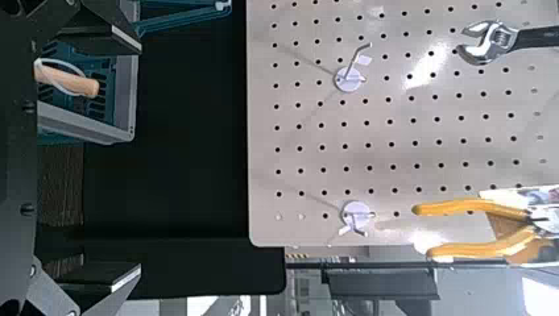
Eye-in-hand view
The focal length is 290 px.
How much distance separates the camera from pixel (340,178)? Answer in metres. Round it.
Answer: 0.36 m
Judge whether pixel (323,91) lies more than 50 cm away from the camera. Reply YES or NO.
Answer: NO
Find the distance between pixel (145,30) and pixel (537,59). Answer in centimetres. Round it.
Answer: 47 cm
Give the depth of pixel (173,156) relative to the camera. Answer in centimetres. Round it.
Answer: 40 cm
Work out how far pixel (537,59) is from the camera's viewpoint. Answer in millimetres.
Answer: 348 mm
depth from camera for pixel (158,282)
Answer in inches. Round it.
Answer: 15 in
